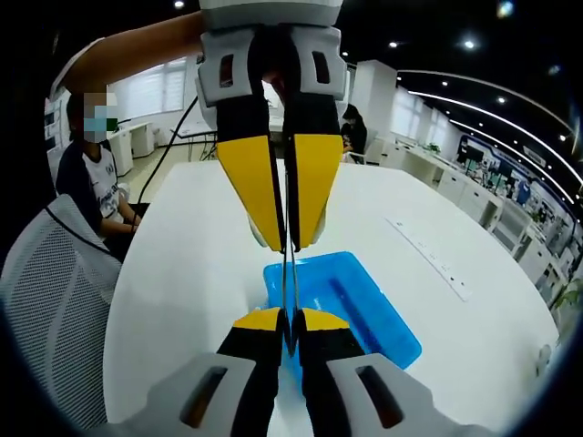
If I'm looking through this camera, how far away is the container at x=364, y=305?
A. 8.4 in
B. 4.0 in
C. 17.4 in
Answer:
A
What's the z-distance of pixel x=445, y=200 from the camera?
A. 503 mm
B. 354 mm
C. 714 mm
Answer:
C
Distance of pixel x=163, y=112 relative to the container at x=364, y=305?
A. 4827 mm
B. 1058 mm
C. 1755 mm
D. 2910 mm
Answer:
A
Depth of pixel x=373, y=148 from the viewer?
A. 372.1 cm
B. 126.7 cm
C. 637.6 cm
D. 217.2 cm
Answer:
A
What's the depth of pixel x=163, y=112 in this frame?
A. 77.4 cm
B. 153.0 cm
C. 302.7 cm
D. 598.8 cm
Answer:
C
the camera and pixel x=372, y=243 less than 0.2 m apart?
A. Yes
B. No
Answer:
B
